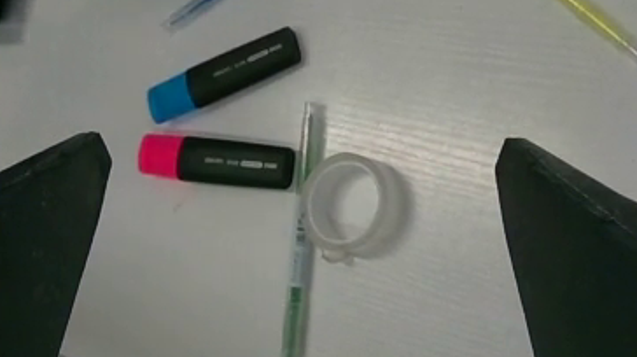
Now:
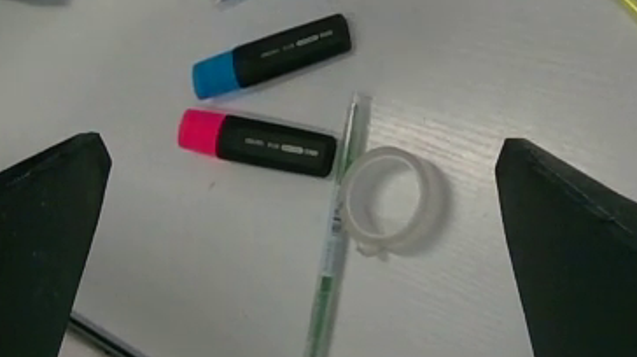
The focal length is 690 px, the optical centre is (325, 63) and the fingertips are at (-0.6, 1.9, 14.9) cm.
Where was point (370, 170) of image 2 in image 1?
[328, 178]
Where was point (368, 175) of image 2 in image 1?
[327, 183]
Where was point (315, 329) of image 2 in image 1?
[289, 340]
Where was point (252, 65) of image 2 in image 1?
[206, 85]
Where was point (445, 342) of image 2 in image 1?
[416, 340]
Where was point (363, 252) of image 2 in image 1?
[328, 260]
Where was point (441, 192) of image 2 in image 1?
[400, 193]
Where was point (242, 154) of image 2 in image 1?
[203, 174]
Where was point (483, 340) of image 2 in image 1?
[455, 335]
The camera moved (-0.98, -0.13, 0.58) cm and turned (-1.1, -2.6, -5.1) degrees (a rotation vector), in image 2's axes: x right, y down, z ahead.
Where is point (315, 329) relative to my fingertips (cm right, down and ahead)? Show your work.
In image 1: (289, 340)
Lens distortion: small
Corrected for the turn = (289, 340) rotated by (1.1, 2.6, 5.1) degrees = (297, 321)
Disparity in x = 297 - 315 = -18 px
Pixels from centre = 297 - 325 = -28 px
Depth = (focal length · move right - pixels from centre · move ahead) / disparity = (690 · (-0.98) - (-28) · 0.58) / (-18) = (-676.2 - (-16.24)) / (-18) = -659.96 / (-18) = 36.7 cm
Right of the camera ≈ -0.5 cm
Down from the camera ≈ 14.3 cm
Offset = (right, down, depth) - fingertips = (-0.5, 14.3, 36.7) - (-0.6, 1.9, 14.9) = (0.1, 12.4, 21.8) cm
Between the fingers? no
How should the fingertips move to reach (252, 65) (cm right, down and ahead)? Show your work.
In image 1: (206, 85)
Lens distortion: small
Corrected for the turn = (206, 85) rotated by (1.1, 2.6, 5.1) degrees = (237, 62)
Disparity in x = 237 - 252 = -15 px
Pixels from centre = 237 - 325 = -88 px
Depth = (focal length · move right - pixels from centre · move ahead) / disparity = (690 · (-0.98) - (-88) · 0.58) / (-15) = (-676.2 - (-51.04)) / (-15) = -625.16 / (-15) = 41.7 cm
Right of the camera = (x - centre x) · depth / focal length = (252 - 325) · 41.7 / 690 = -4.4 cm
Down from the camera = (y - centre y) · depth / focal length = (65 - 63) · 41.7 / 690 = 0.1 cm
Offset = (right, down, depth) - fingertips = (-4.4, 0.1, 41.7) - (-0.6, 1.9, 14.9) = (-3.8, -1.8, 26.8) cm
Between the fingers? no
